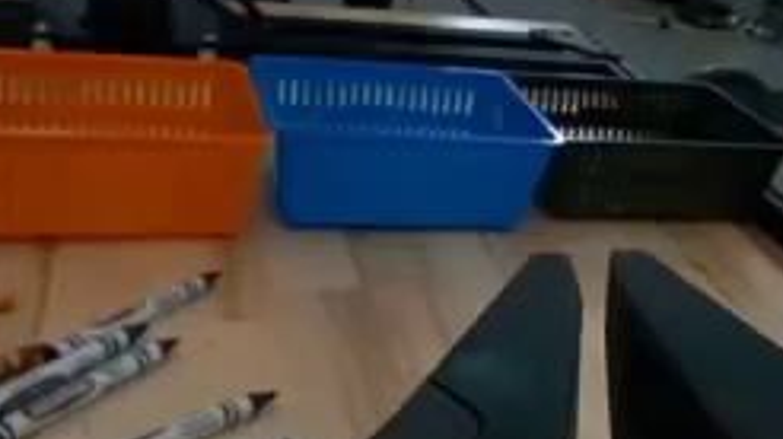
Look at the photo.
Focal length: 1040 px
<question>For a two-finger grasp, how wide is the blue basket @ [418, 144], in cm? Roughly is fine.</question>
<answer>14 cm</answer>
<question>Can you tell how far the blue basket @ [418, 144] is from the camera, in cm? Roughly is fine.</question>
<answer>52 cm</answer>
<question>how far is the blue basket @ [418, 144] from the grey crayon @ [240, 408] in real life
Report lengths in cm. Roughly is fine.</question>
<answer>18 cm</answer>
